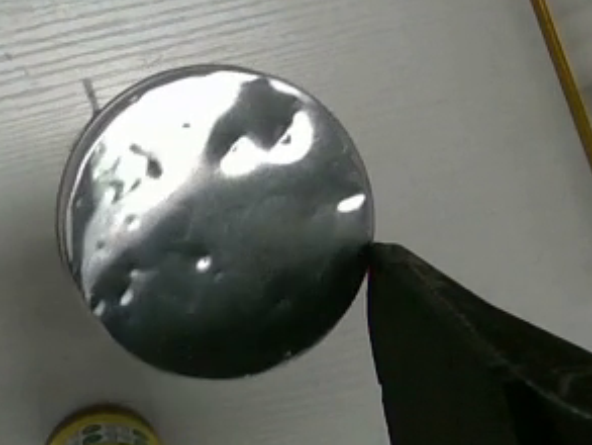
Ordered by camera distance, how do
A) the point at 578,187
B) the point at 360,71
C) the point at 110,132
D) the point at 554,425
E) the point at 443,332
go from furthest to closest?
the point at 578,187 > the point at 360,71 > the point at 110,132 > the point at 443,332 > the point at 554,425

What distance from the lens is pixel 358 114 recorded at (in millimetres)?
303

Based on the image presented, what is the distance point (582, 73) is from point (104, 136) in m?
0.244

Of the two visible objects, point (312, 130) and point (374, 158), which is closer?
point (312, 130)

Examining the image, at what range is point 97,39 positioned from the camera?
0.896 feet

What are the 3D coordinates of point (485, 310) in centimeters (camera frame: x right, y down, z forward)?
(2.5, 1.2, 11.1)

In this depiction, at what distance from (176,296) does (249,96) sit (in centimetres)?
3.7

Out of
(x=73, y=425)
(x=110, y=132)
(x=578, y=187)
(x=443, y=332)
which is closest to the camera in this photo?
(x=443, y=332)

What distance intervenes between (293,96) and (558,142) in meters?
0.211

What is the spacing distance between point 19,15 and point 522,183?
20.2 cm

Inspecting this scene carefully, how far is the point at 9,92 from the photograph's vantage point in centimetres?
26.6

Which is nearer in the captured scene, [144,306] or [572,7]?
[144,306]

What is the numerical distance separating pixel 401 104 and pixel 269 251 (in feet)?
0.581

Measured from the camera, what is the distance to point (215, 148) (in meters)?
0.138

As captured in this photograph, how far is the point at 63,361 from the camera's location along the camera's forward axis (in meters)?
0.282

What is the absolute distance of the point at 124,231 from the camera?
0.444ft

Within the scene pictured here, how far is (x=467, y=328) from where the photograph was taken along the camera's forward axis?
0.103 metres

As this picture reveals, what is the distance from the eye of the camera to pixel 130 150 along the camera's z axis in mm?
134

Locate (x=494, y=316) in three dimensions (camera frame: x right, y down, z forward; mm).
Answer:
(26, 12, 109)

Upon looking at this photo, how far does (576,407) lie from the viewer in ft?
0.252

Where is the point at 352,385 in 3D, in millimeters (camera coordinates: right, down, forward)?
(21, 62, 313)

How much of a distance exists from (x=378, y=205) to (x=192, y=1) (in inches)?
4.08

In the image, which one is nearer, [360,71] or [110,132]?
[110,132]
